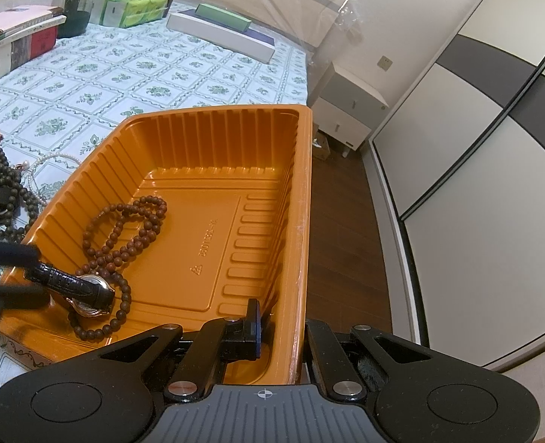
Camera distance of the spot at <165, 175>? Tell me briefly.
=> Looks like 299 mm.
Is it more than 87 mm from the camera to the watch at <88, 291>? Return a boolean.
=> true
In three-dimensional space, how far apart are the long white box at <220, 31> and the spot at <87, 149>? Tell me briefly.
=> roughly 663 mm
